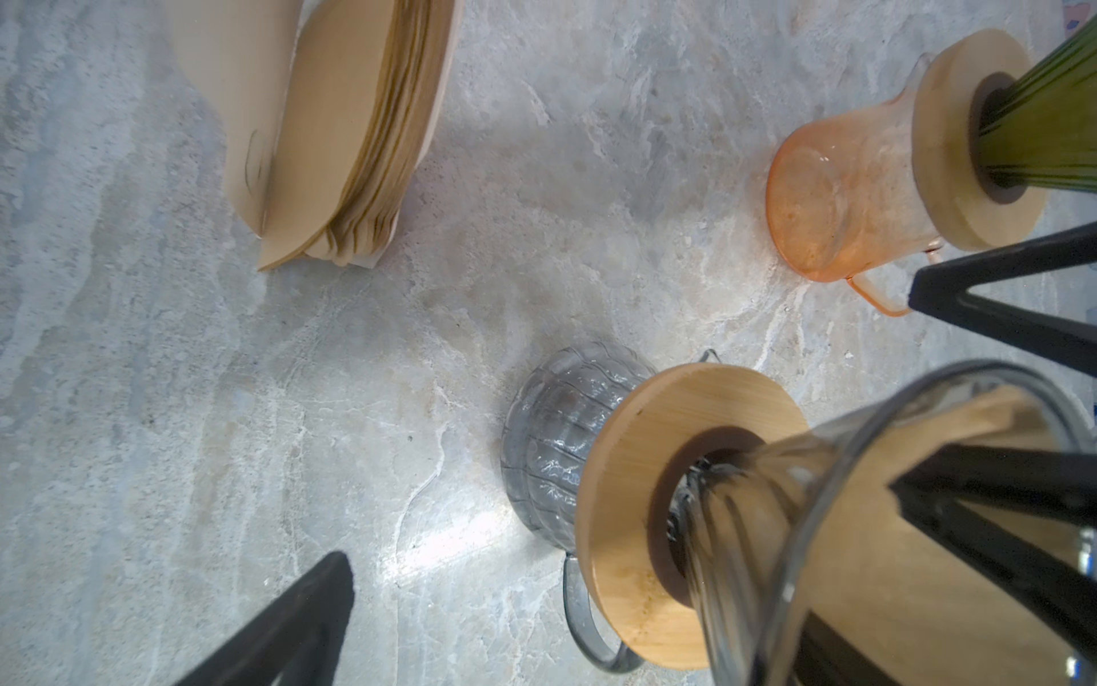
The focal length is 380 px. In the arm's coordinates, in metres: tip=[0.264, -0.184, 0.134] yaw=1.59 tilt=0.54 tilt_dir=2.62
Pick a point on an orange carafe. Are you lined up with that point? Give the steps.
Orange carafe: at (844, 190)
Where the gripper would land: (468, 447)
Offset right in the picture ≈ 0.213 m
Offset up in the picture ≈ 0.137 m
Picture right, in the arm's axes = (cos(yaw), sin(yaw)) = (cos(1.59), sin(1.59)) = (-0.019, 1.000)
Picture up, in the arm's axes = (-sin(yaw), cos(yaw)) = (-1.000, -0.019)
Move = offset right · picture right + offset up · picture up = 0.213 · (-0.019, 1.000) + 0.137 · (-1.000, -0.019) = (-0.141, 0.210) m
Goal = tip + move = (0.264, -0.184) + (-0.141, 0.210) = (0.123, 0.026) m
Distance to move = √((-0.141)² + 0.210²) = 0.253 m
Lined up (within 0.02 m)? 0.253 ≥ 0.02, so no
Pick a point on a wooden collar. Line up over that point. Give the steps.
Wooden collar: at (641, 475)
Where the gripper would land: (468, 447)
Offset right in the picture ≈ 0.040 m
Offset up in the picture ≈ 0.012 m (measured parallel to the ground, though from here the point appears below the landing spot)
Picture right, in the arm's axes = (cos(yaw), sin(yaw)) = (cos(1.59), sin(1.59)) = (-0.019, 1.000)
Picture up, in the arm's axes = (-sin(yaw), cos(yaw)) = (-1.000, -0.019)
Move = offset right · picture right + offset up · picture up = 0.040 · (-0.019, 1.000) + 0.012 · (-1.000, -0.019) = (-0.013, 0.040) m
Goal = tip + move = (0.264, -0.184) + (-0.013, 0.040) = (0.251, -0.144) m
Distance to move = √((-0.013)² + 0.040²) = 0.042 m
Lined up already (within 0.02 m)? 0.042 ≥ 0.02, so no
